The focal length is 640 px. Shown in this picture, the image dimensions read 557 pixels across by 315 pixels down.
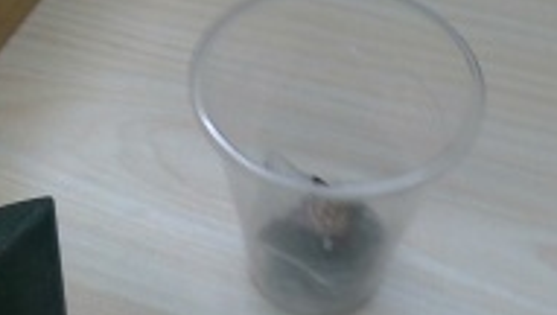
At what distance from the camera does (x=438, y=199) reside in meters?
0.24

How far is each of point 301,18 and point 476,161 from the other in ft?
0.37

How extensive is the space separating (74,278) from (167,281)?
1.29 inches

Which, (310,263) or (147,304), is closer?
(310,263)

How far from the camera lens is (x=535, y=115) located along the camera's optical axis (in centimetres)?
27.0

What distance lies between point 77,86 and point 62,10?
0.05 metres

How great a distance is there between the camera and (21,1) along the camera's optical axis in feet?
0.97

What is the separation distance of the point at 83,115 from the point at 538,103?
19.5 centimetres

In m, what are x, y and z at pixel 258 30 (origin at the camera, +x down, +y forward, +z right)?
(-0.035, 0.177, -0.005)

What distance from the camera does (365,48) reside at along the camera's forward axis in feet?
0.62

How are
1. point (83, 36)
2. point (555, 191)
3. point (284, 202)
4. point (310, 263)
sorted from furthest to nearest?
point (83, 36), point (555, 191), point (310, 263), point (284, 202)

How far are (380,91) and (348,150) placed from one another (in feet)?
0.11

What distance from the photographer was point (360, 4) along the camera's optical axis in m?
0.18

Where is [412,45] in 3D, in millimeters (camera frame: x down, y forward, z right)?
(-32, 180, 38)

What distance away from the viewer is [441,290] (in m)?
0.22

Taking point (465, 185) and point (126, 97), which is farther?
point (126, 97)

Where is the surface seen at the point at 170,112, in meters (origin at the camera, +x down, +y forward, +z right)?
(-0.019, 0.269, -0.045)

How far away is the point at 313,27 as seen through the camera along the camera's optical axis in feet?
0.61

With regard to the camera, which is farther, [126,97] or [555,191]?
[126,97]

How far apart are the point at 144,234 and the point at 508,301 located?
133mm

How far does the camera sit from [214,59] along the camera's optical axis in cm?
16.8

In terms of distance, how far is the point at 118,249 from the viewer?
0.23 m

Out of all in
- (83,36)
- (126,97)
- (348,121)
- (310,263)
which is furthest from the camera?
(83,36)
